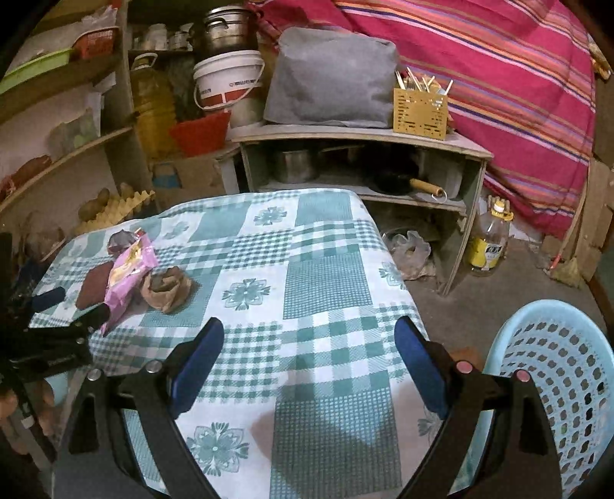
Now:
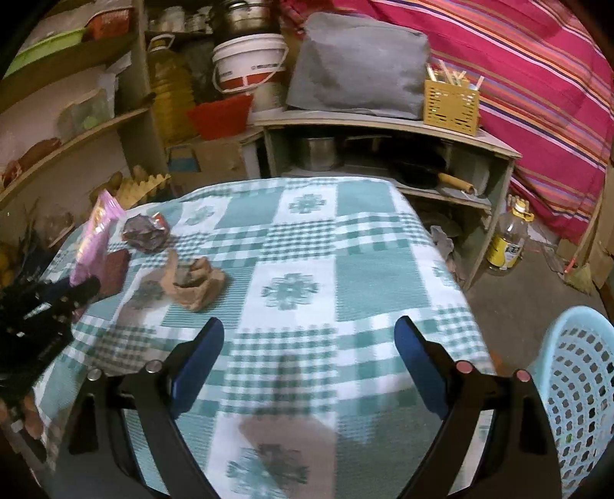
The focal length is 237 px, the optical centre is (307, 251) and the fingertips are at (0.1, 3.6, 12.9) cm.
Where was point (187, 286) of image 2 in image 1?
[159, 290]
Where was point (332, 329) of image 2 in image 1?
[278, 325]
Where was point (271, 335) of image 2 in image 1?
[227, 331]
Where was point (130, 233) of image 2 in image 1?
[115, 247]
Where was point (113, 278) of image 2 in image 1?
[100, 287]
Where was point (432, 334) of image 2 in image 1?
[370, 330]
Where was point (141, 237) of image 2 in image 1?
[124, 251]
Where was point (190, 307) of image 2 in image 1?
[162, 309]
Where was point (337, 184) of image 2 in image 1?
[299, 196]
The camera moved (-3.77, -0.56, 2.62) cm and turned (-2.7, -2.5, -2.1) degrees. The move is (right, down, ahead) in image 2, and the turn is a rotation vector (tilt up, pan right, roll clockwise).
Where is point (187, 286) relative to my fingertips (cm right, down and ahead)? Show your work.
In image 1: (159, 290)
Lens distortion: too large to triangulate
Estimated depth ≈ 18.2 cm
Right of the camera ≈ -10.2 cm
Down from the camera ≈ 2.9 cm
Offset = (right, down, depth) - fingertips = (-10.2, 2.9, 18.2) - (0.1, 3.6, 12.9) = (-10.3, -0.7, 5.3) cm
Between the fingers? no
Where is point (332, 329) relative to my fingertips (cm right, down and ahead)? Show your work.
In image 1: (278, 325)
Lens distortion: small
With the camera's turn undone = (278, 325) rotated by (2.7, 2.5, 2.1) degrees = (286, 312)
Disparity in x = 286 - 332 = -46 px
Pixels from centre = 286 - 307 = -21 px
Depth = (focal length * move right - pixels from centre * move ahead) / disparity = (237 * (-3.77) - (-21) * 2.62) / (-46) = (-893.49 - (-55.02)) / (-46) = -838.47 / (-46) = 18.2 cm
Right of the camera ≈ 2.0 cm
Down from the camera ≈ 6.2 cm
Offset = (right, down, depth) - fingertips = (2.0, 6.2, 18.2) - (0.1, 3.6, 12.9) = (1.9, 2.6, 5.3) cm
Between the fingers? no
